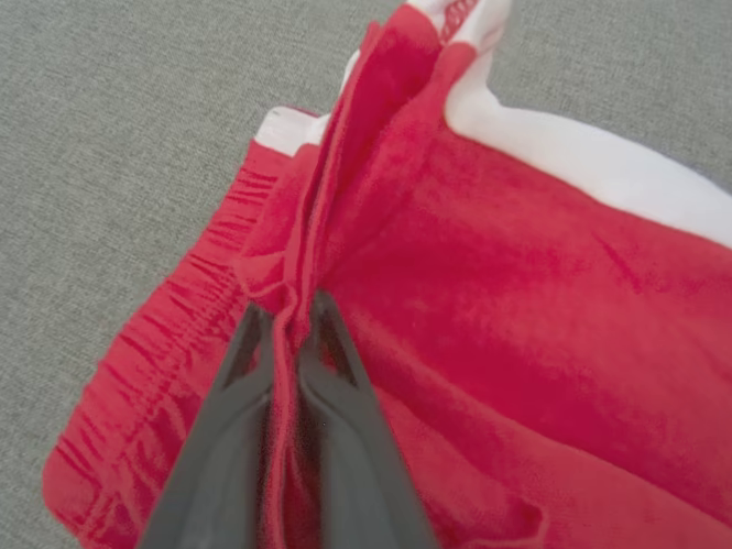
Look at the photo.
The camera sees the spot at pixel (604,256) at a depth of 16.1 cm.
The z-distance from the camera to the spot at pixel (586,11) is 21.0 cm.
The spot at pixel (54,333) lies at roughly 14.7 cm from the camera.
